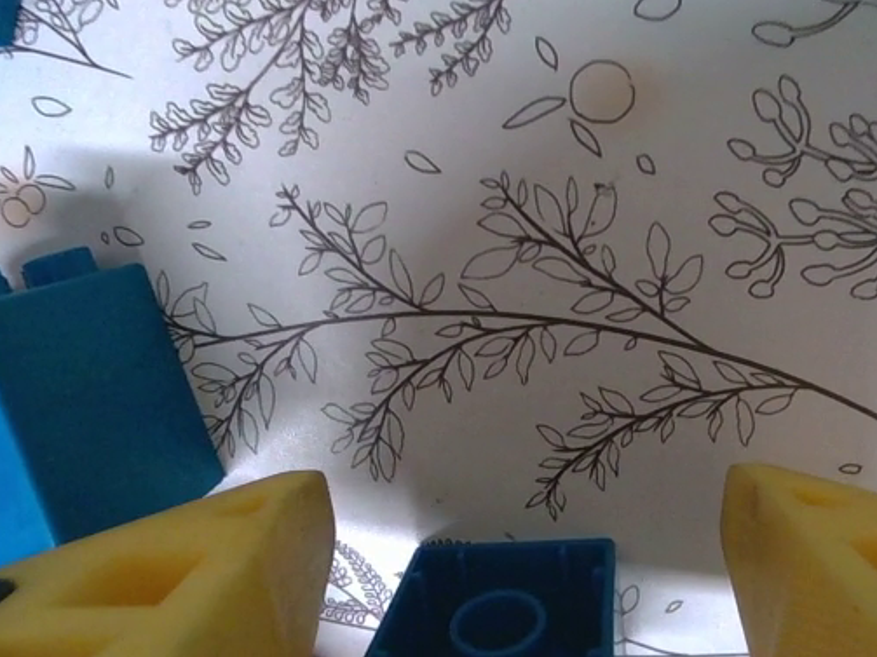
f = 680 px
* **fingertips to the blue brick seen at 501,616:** 1.8cm
